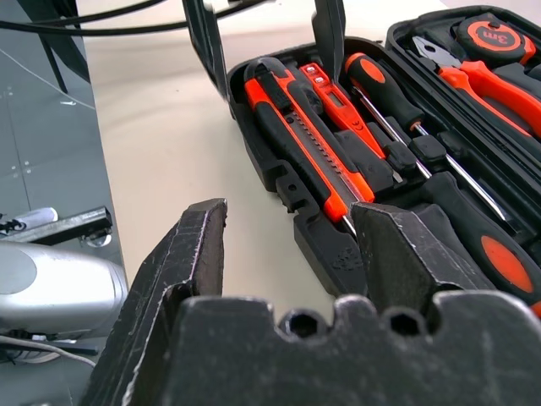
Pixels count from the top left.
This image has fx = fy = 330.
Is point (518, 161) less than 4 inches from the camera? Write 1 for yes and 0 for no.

0

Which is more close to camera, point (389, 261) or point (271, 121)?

Point (389, 261).

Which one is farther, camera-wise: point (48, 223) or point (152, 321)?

Point (48, 223).

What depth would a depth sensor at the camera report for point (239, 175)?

Approx. 9.0 inches.

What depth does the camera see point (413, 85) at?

Approx. 10.0 inches.

